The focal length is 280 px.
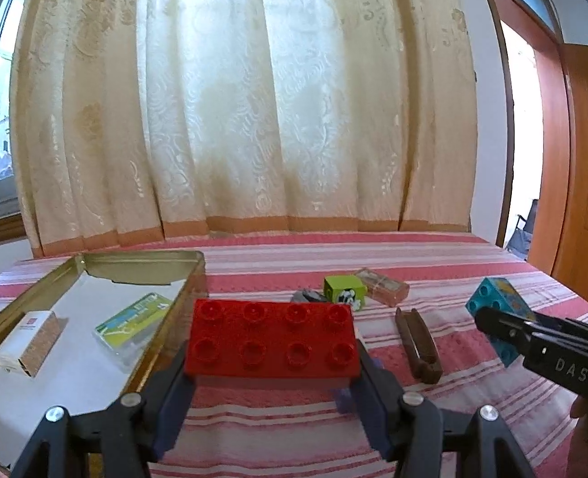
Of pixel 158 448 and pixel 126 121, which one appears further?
pixel 126 121

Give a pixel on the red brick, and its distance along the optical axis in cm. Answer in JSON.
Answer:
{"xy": [273, 340], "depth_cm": 9.0}

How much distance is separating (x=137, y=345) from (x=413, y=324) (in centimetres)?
25.1

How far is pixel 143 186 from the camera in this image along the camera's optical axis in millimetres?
451

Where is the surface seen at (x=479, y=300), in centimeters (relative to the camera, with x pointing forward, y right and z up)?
(17.0, 14.1, -4.1)

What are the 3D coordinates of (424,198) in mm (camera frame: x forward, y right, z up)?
(595, 305, 101)

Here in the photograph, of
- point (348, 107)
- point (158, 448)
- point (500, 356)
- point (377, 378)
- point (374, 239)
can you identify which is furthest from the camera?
point (374, 239)

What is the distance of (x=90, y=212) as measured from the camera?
434mm

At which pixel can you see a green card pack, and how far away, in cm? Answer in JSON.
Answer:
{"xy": [135, 327], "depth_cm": 19.1}

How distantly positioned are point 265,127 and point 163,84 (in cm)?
19.6

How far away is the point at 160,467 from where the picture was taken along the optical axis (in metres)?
0.11

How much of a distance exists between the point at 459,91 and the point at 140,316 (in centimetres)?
75.4

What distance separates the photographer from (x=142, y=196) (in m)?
0.46

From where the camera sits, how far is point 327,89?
1.527ft

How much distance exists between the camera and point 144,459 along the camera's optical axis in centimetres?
4.5

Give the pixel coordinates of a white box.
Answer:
(28, 350)

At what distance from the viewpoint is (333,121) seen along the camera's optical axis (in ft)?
1.61

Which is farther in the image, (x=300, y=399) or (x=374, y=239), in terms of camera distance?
(x=374, y=239)

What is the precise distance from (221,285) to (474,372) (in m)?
0.31

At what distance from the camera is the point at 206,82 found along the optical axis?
1.452 ft
